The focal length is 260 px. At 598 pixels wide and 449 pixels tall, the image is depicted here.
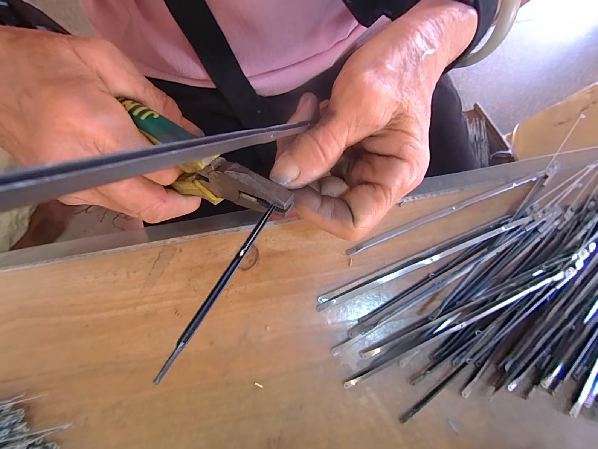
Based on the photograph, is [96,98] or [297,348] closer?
[96,98]

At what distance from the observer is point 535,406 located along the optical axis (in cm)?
18.6

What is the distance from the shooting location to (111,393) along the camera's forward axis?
18.2 cm

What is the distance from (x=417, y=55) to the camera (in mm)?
127

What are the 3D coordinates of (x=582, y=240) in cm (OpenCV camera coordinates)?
(21.7, 1.2, 20.2)

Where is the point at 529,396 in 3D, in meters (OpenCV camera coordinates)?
(0.162, 0.121, 0.185)

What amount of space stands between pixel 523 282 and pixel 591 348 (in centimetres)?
6.7

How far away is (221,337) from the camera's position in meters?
0.192

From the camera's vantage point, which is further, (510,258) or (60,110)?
(510,258)

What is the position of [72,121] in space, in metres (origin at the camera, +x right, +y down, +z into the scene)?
(-0.099, -0.045, 0.115)

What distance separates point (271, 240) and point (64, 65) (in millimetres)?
149

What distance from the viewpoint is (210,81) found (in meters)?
0.259

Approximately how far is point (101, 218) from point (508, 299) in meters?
0.576

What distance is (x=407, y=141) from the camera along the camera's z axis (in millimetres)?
126

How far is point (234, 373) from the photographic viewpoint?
0.186 m

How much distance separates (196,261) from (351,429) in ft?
0.534

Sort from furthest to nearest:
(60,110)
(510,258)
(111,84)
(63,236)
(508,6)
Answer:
1. (63,236)
2. (510,258)
3. (508,6)
4. (111,84)
5. (60,110)

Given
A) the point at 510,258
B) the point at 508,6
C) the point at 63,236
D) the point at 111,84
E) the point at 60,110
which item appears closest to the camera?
the point at 60,110

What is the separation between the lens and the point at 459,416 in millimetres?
184

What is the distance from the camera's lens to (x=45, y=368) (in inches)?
7.27

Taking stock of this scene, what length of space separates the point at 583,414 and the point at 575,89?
129.6cm

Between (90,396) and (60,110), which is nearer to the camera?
(60,110)

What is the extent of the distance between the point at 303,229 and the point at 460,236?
126 millimetres
